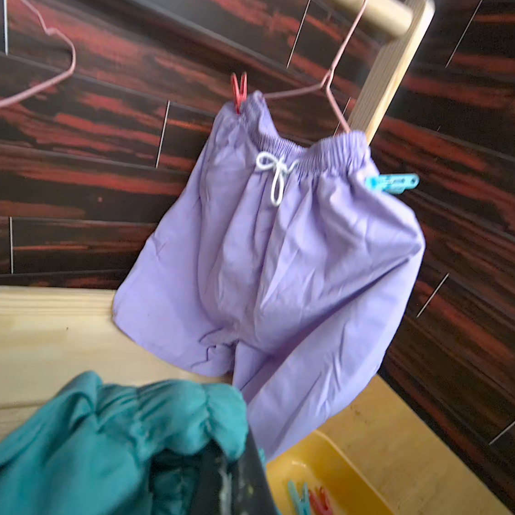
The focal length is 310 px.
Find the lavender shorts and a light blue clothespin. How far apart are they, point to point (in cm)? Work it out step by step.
Lavender shorts: at (266, 288), depth ≈ 39.4 cm
Light blue clothespin: at (391, 183), depth ≈ 32.4 cm
Difference across the image ≈ 16.4 cm
Depth difference = 39.4 − 32.4 = 7.0 cm
Distance = √(difference across the image² + depth difference²) = √(16.4² + 7.0²) = 17.8 cm
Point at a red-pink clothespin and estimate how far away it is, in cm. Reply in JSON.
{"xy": [239, 94], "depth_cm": 48.1}
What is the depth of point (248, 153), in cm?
44.6
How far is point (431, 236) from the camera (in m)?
0.656
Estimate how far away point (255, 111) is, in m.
0.447
